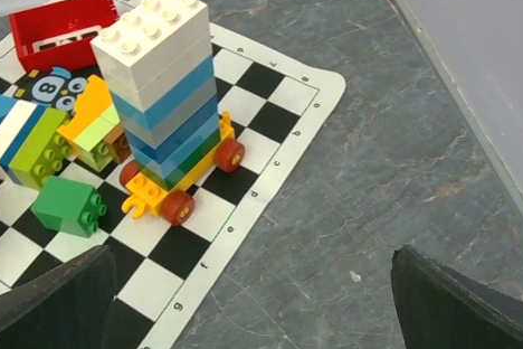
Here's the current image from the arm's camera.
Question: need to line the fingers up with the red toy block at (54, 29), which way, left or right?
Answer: left

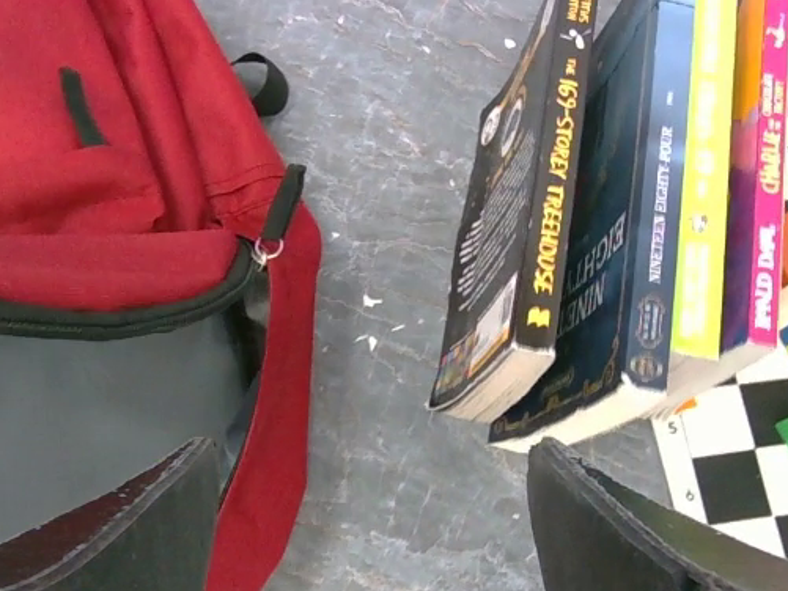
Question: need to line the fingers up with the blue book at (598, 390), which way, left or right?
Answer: right

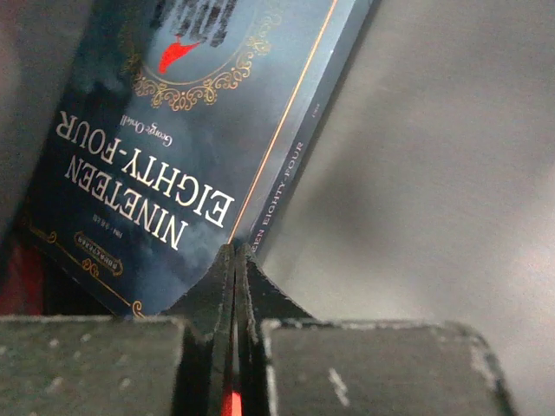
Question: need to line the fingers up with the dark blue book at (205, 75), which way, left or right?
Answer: left

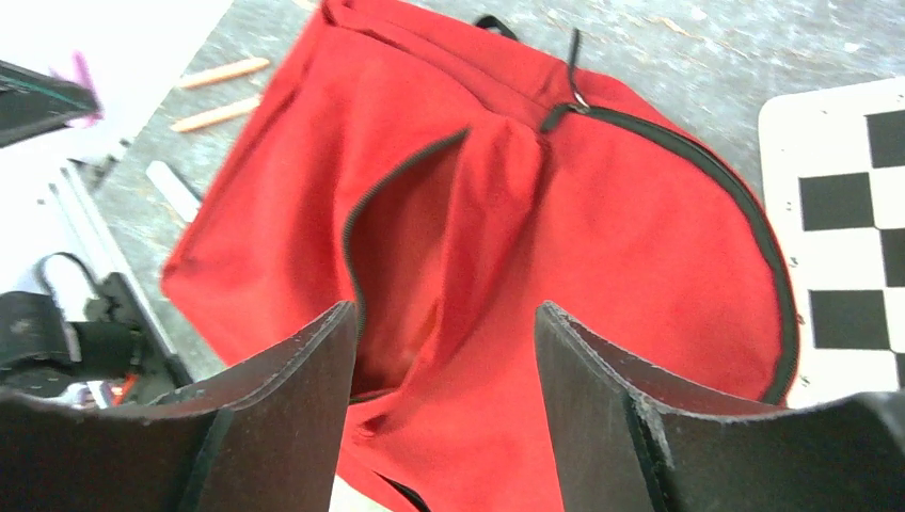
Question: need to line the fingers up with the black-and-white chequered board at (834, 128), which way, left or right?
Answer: right

